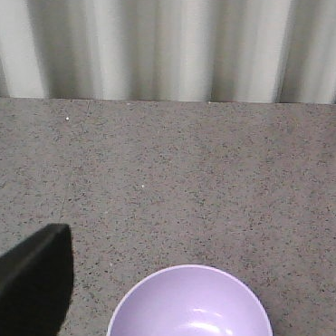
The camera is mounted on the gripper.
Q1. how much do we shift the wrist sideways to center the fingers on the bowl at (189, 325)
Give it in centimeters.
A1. 2.8 cm left.

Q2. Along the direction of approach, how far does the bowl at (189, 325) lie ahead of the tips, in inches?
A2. ~8.9 in.

